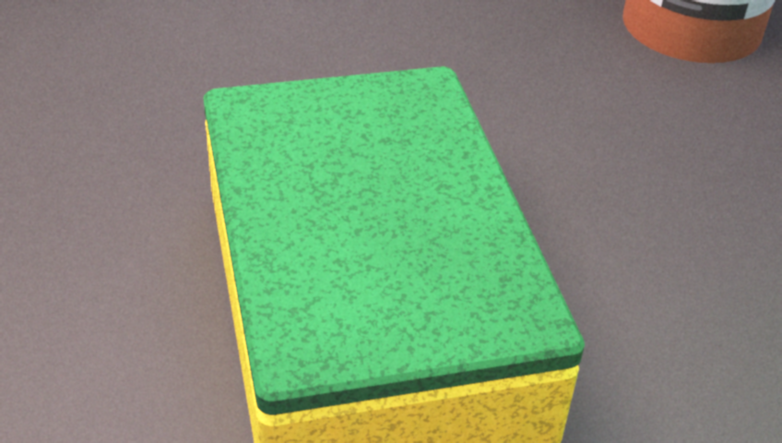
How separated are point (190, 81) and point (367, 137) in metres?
0.09

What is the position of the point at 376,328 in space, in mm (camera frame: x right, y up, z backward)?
(-3, -20, -201)

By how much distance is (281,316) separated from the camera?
20.2 centimetres

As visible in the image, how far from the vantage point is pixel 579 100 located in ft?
1.03

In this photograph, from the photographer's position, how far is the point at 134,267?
25.5cm

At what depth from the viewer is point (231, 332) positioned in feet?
0.79

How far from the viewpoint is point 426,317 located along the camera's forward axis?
203 millimetres

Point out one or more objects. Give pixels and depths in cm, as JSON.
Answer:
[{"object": "sponge", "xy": [383, 267], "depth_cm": 21.3}]

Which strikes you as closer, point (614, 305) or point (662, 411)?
point (662, 411)

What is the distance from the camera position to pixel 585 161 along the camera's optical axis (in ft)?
0.96

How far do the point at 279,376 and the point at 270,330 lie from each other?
1.1cm

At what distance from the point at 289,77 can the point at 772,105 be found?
0.463 ft

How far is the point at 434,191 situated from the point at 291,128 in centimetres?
3.8

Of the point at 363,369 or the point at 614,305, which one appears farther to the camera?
the point at 614,305

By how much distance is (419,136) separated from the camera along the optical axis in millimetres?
245

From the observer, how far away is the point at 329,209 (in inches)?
8.85

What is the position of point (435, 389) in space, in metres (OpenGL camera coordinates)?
(0.008, -0.031, -0.197)

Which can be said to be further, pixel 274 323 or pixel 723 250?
pixel 723 250
